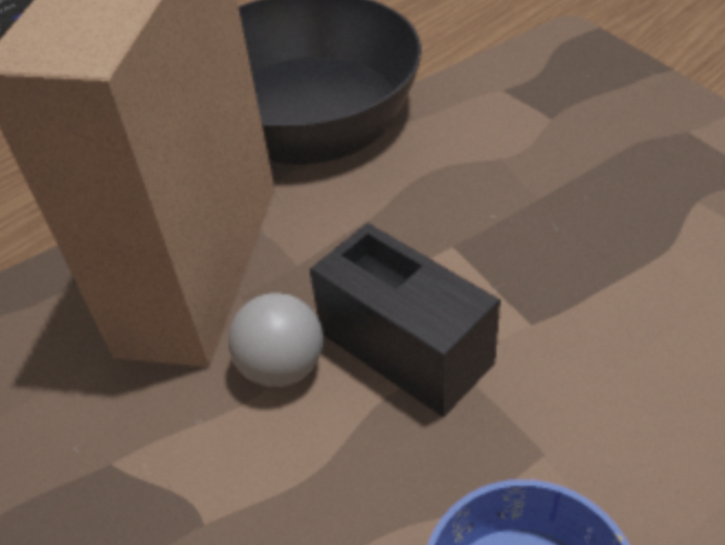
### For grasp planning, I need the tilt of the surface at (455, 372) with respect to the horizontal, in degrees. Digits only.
90

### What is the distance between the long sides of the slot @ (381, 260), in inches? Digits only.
0.7

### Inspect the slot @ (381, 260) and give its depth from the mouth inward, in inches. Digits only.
0.5

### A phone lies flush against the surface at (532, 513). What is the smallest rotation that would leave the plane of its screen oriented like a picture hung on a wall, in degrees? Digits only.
8

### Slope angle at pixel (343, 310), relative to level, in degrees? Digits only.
90

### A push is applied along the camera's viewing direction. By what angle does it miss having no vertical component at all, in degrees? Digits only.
47

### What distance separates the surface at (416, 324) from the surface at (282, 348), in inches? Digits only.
2.2

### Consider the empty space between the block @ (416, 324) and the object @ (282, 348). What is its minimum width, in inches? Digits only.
0.2

